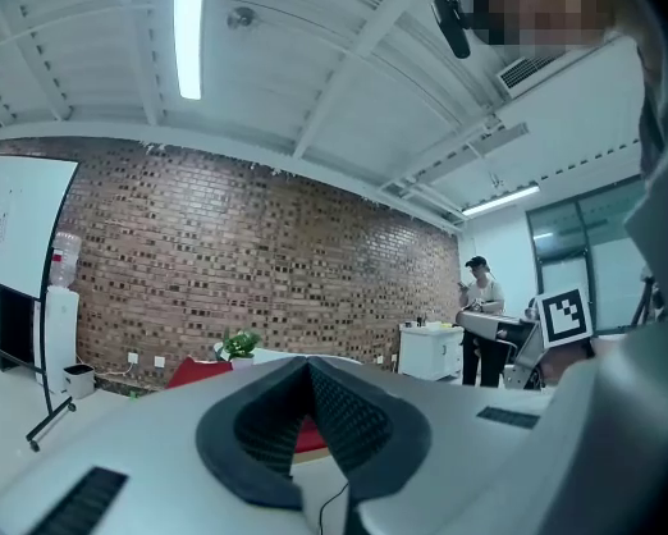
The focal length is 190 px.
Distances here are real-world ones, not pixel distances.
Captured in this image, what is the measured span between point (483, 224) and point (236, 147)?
191.92 inches

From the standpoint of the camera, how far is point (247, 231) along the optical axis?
6.182 ft

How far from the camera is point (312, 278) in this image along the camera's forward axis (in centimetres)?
220.5

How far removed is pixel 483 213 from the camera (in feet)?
12.21

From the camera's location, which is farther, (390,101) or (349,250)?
(349,250)

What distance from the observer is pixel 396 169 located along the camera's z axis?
286.6 cm

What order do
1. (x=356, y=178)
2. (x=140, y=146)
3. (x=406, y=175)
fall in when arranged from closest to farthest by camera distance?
(x=140, y=146), (x=406, y=175), (x=356, y=178)

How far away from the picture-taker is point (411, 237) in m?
3.27

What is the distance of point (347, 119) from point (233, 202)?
164.7cm

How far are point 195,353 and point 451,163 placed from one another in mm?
4034

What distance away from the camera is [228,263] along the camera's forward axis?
1.75 meters

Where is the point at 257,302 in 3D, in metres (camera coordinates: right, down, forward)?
(-0.765, 0.365, 1.855)

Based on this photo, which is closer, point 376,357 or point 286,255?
point 286,255

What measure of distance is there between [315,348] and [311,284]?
736 mm

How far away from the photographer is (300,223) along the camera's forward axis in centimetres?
221.4

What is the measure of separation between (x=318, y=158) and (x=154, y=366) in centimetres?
328.5

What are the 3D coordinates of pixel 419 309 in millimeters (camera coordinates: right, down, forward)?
(1418, 692, 3127)

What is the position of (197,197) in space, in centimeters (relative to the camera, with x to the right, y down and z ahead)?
(-140.1, -72.6, 164.4)

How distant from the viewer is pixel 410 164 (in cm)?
249.7

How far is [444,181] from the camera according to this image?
120.91 inches

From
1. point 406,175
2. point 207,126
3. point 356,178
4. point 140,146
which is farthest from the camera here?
point 356,178

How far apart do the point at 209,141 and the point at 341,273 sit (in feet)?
7.51

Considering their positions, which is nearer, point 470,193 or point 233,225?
point 233,225
